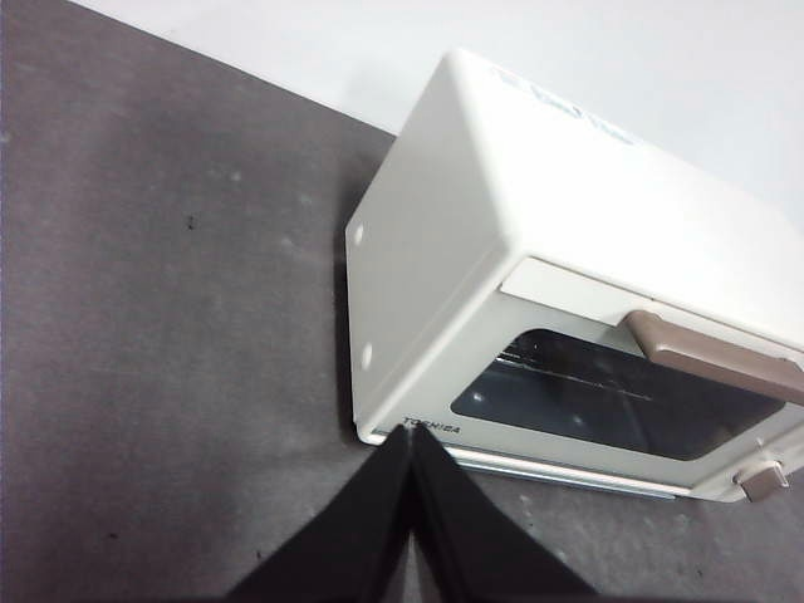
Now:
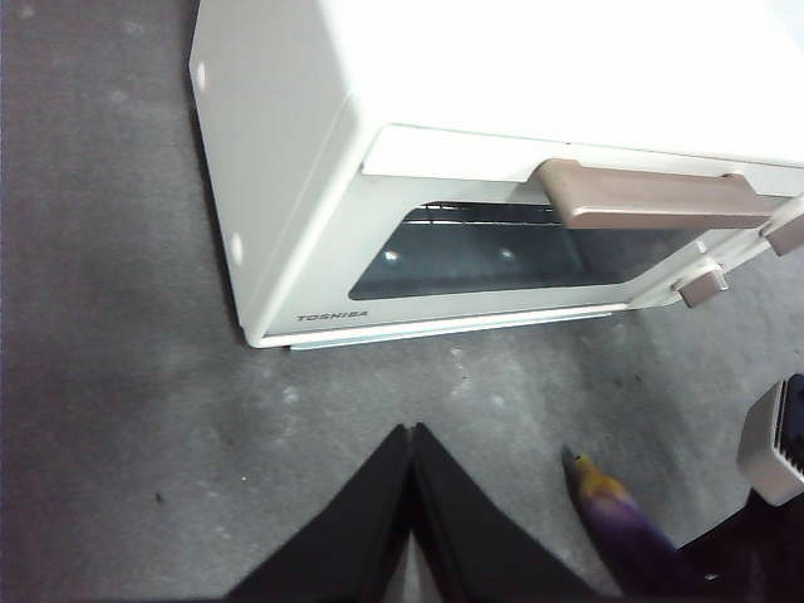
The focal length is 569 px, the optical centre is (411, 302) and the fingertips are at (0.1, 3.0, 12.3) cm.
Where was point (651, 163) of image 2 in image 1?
[718, 332]
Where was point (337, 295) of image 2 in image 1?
[442, 404]
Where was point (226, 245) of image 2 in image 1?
[353, 356]
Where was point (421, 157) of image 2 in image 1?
[543, 287]
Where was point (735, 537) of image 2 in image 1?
out of view
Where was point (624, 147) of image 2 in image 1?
[696, 313]
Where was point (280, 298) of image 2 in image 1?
[399, 394]
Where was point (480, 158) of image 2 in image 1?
[585, 297]
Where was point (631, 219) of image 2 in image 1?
[702, 366]
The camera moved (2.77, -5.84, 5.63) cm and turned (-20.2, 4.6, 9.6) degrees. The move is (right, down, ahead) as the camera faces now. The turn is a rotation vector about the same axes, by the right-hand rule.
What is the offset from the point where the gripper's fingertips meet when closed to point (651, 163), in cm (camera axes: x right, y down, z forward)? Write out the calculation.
Same point in image 1: (718, 332)
Lens distortion: small
Without the rotation = (718, 332) rotated by (20.2, -4.6, -9.6) degrees = (661, 79)
Disparity in y = 79 - 163 = -84 px
Pixels from centre = 79 - 302 = -223 px
Depth = (focal length * move down - pixels from centre * move ahead) / disparity = (569 * (-5.84) - (-223) * 5.63) / (-84) = (-3322.96 - (-1255.49)) / (-84) = -2067.47 / (-84) = 24.6 cm
Right of the camera ≈ 10.2 cm
Down from the camera ≈ -5.9 cm
Offset = (right, down, depth) - fingertips = (10.2, -5.9, 24.6) - (0.1, 3.0, 12.3) = (10.1, -8.9, 12.3) cm
Between the fingers? no
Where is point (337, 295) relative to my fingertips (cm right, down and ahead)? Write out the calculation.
Same point in image 1: (442, 404)
Lens distortion: small
Without the rotation = (442, 404) rotated by (20.2, -4.6, -9.6) degrees = (396, 199)
Disparity in y = 199 - 295 = -96 px
Pixels from centre = 199 - 302 = -103 px
Depth = (focal length * move down - pixels from centre * move ahead) / disparity = (569 * (-5.84) - (-103) * 5.63) / (-96) = (-3322.96 - (-579.89)) / (-96) = -2743.07 / (-96) = 28.6 cm
Right of the camera = (x - centre x) * depth / focal length = (337 - 411) * 28.6 / 569 = -3.7 cm
Down from the camera = (y - centre y) * depth / focal length = (295 - 302) * 28.6 / 569 = -0.4 cm
Offset = (right, down, depth) - fingertips = (-3.7, -0.4, 28.6) - (0.1, 3.0, 12.3) = (-3.8, -3.4, 16.3) cm
Between the fingers? no
